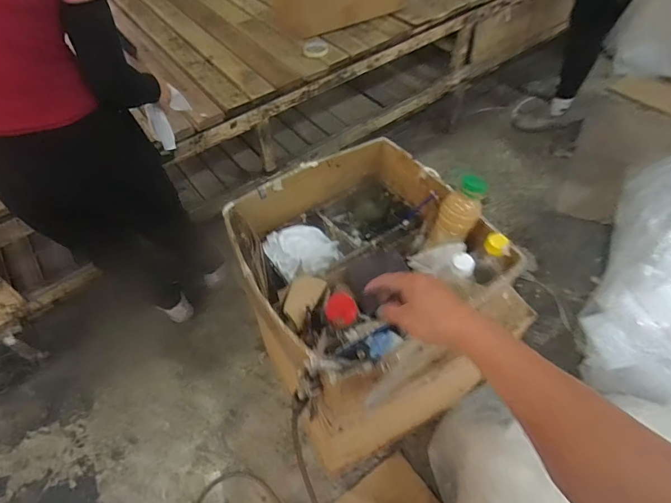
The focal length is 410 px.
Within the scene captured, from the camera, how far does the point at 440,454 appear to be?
1115 millimetres

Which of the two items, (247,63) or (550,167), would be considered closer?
(247,63)

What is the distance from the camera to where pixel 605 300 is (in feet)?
3.84

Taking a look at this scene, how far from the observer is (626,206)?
145.5cm

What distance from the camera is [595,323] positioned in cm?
119.8

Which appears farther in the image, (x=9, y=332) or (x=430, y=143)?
(x=430, y=143)

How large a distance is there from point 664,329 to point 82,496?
1657mm

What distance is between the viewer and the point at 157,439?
1.23 meters

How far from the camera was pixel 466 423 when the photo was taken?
1.06m

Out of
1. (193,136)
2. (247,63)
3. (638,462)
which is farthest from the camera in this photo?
(247,63)

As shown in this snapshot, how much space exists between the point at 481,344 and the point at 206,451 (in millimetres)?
1088

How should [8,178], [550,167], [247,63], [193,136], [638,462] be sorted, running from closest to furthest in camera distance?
1. [638,462]
2. [8,178]
3. [193,136]
4. [247,63]
5. [550,167]

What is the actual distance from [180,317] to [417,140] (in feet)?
4.65

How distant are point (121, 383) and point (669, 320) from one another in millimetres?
1597

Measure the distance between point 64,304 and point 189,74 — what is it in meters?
0.92

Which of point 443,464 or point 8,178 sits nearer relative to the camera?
point 8,178

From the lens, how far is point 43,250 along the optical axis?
55.10 inches

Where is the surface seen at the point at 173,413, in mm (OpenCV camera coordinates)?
(-518, 514, 1267)

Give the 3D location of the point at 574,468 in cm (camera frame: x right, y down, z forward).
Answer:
(19.0, 17.4, 34.5)

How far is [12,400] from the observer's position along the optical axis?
4.237 ft

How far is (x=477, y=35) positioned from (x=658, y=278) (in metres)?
1.18

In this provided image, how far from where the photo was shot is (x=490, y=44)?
1.85 meters

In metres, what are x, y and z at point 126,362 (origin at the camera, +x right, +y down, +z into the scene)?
(-0.710, 0.374, 1.337)
